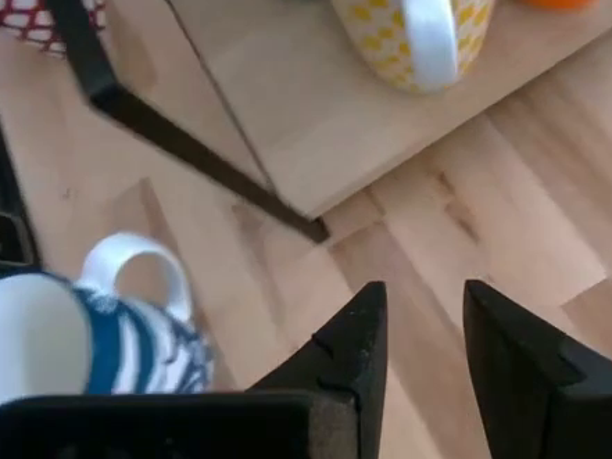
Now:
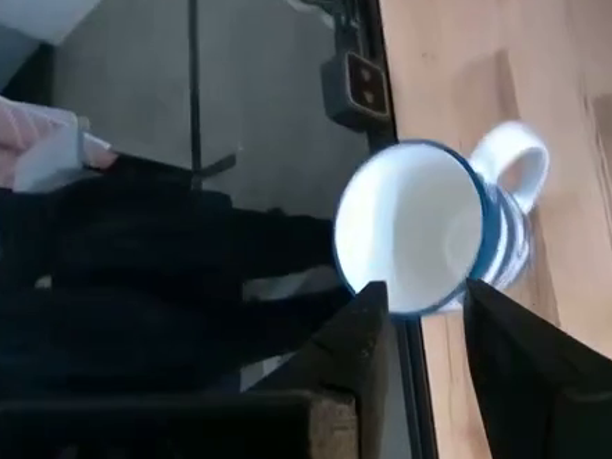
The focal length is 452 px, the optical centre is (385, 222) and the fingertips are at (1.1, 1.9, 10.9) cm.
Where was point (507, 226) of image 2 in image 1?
[136, 337]
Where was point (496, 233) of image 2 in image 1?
[114, 347]
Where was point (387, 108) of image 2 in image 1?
[28, 255]
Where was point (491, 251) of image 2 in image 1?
[112, 366]
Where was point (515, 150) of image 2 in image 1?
[124, 257]
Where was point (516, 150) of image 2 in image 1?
[126, 256]
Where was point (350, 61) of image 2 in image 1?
out of view
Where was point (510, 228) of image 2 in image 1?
[142, 337]
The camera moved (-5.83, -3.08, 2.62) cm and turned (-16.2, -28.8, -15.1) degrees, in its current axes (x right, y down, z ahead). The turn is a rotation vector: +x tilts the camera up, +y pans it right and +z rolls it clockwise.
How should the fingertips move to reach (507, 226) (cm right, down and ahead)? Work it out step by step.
Match in image 1: (136, 337)
Lens distortion: small
With the camera's turn undone = (136, 337) rotated by (16.2, 28.8, 15.1) degrees = (383, 168)
Shift in x = 383 - 507 = -124 px
Pixels from centre = 383 - 385 = -2 px
Depth = (focal length * move right - pixels from centre * move ahead) / shift = (452 * (-5.83) - (-2) * 2.62) / (-124) = (-2635.16 - (-5.24)) / (-124) = -2629.92 / (-124) = 21.2 cm
Right of the camera = (x - centre x) * depth / focal length = (507 - 385) * 21.2 / 452 = 5.7 cm
Down from the camera = (y - centre y) * depth / focal length = (226 - 222) * 21.2 / 452 = 0.2 cm
From the fingertips = (right, down, depth) - fingertips = (5.7, 0.2, 21.2) - (1.1, 1.9, 10.9) = (4.6, -1.7, 10.3) cm
Would the fingertips close on that exact spot? no
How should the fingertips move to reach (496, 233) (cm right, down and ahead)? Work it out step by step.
Match in image 1: (114, 347)
Lens distortion: small
With the camera's turn undone = (114, 347) rotated by (16.2, 28.8, 15.1) degrees = (366, 172)
Shift in x = 366 - 496 = -130 px
Pixels from centre = 366 - 385 = -19 px
Depth = (focal length * move right - pixels from centre * move ahead) / shift = (452 * (-5.83) - (-19) * 2.62) / (-130) = (-2635.16 - (-49.78)) / (-130) = -2585.38 / (-130) = 19.9 cm
Right of the camera = (x - centre x) * depth / focal length = (496 - 385) * 19.9 / 452 = 4.9 cm
Down from the camera = (y - centre y) * depth / focal length = (233 - 222) * 19.9 / 452 = 0.5 cm
From the fingertips = (right, down, depth) - fingertips = (4.9, 0.5, 19.9) - (1.1, 1.9, 10.9) = (3.8, -1.4, 9.0) cm
Would the fingertips close on that exact spot? no
